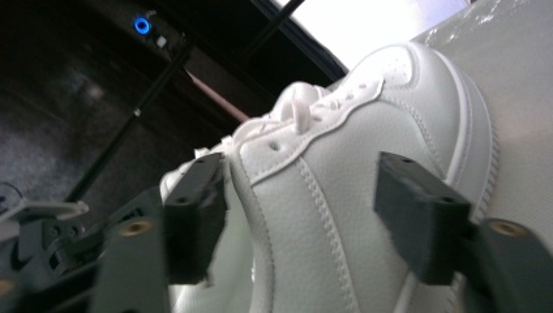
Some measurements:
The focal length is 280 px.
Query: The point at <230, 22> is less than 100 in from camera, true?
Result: Yes.
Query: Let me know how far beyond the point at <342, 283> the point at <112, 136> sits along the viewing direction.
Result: About 43.0 in.
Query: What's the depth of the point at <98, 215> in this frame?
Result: About 43.4 in.
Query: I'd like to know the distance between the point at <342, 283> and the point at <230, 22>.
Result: About 62.7 in.
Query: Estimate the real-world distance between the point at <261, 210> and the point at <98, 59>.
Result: About 56.0 in.
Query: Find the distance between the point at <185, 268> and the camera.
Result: About 2.8 in.
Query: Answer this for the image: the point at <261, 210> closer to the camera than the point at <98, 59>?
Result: Yes.
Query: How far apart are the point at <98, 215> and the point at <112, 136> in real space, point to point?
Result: About 13.1 in.
